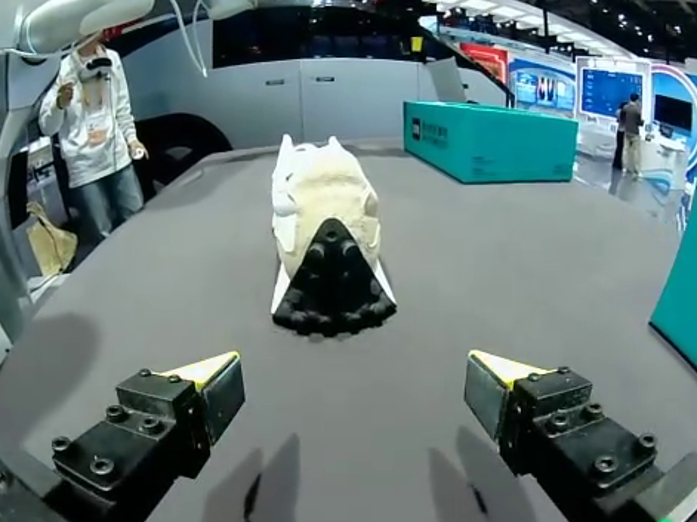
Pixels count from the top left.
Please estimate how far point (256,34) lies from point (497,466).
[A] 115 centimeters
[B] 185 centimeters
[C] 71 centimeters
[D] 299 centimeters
[D]
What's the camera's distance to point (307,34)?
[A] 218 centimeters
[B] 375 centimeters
[A]
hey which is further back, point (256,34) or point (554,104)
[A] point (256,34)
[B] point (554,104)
[B]
